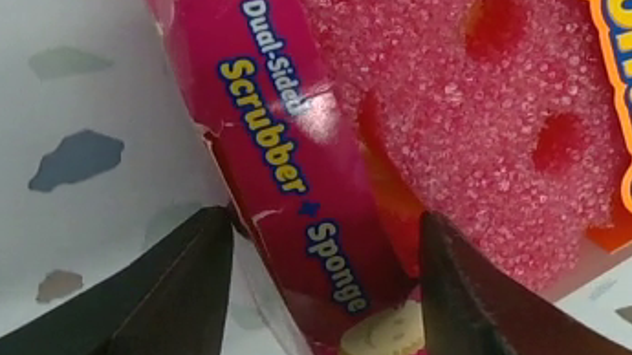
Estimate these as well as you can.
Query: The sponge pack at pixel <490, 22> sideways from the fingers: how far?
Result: right 3.2 cm
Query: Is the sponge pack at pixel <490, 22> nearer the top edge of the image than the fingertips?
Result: yes
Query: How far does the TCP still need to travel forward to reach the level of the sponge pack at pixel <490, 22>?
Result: 1.8 cm
